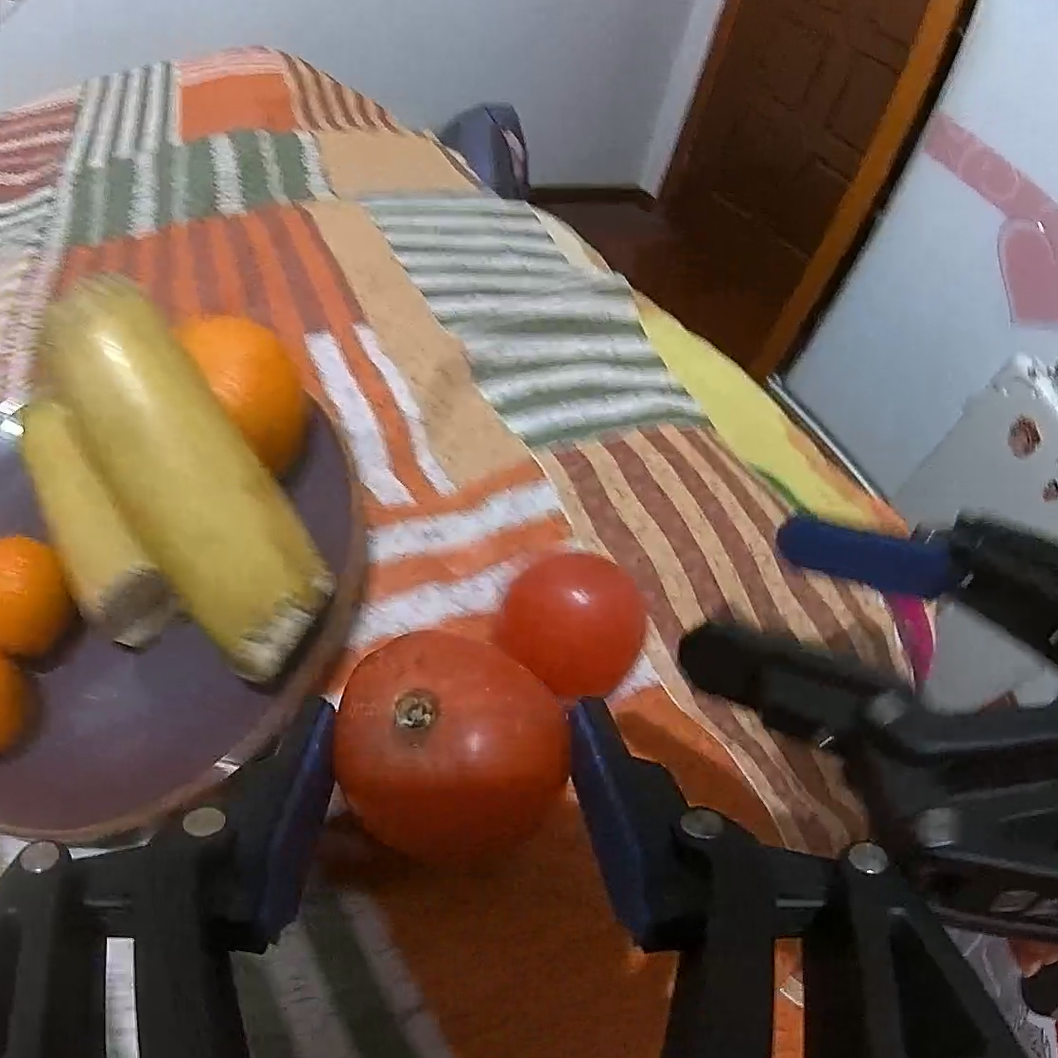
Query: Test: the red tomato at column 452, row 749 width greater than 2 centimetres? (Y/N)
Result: Y
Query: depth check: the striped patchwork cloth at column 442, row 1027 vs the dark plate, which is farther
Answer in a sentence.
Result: The dark plate lies farther out.
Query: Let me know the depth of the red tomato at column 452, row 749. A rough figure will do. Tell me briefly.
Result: About 10 centimetres.
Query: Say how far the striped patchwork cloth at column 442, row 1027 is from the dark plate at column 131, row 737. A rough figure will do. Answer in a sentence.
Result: I get 11 centimetres.
